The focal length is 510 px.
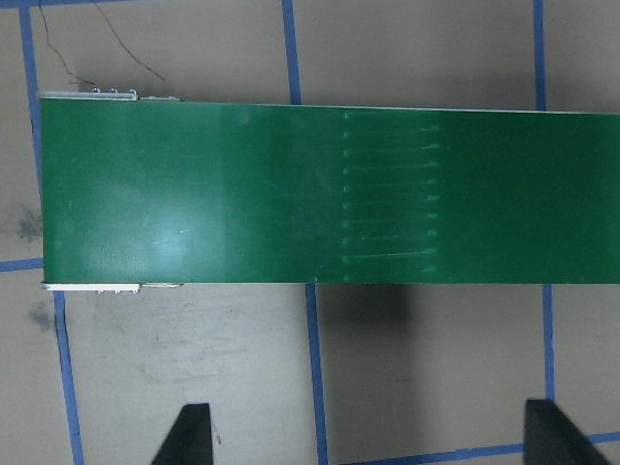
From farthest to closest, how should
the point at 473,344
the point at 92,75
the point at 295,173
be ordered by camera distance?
the point at 473,344 > the point at 92,75 > the point at 295,173

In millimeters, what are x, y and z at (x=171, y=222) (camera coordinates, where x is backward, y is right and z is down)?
(-430, -115, -8)

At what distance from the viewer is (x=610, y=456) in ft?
1.79

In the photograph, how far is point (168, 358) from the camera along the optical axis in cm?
51.4

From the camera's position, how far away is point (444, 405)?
53.0cm

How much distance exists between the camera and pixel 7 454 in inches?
20.31

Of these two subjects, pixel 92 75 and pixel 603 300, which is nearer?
pixel 92 75

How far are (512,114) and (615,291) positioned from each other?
0.780ft

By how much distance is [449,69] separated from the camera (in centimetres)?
50.0

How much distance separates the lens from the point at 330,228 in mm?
437

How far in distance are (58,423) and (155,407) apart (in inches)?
3.80

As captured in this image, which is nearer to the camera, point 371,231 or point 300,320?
point 371,231

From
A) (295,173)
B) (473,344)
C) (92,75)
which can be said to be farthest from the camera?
(473,344)

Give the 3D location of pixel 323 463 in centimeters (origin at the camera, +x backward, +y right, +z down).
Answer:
(-53.0, 1.4, 23.9)

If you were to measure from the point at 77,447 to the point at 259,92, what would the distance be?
396 mm

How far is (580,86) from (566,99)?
0.02 meters

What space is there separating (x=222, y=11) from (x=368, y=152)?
20.2 centimetres

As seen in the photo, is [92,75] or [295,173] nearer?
[295,173]

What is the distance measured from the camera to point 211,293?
509mm

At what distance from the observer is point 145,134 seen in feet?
1.39

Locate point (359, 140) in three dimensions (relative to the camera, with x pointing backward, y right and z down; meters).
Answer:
(-0.432, 0.042, -0.078)

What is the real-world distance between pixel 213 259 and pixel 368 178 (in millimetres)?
148

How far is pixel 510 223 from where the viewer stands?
445 mm
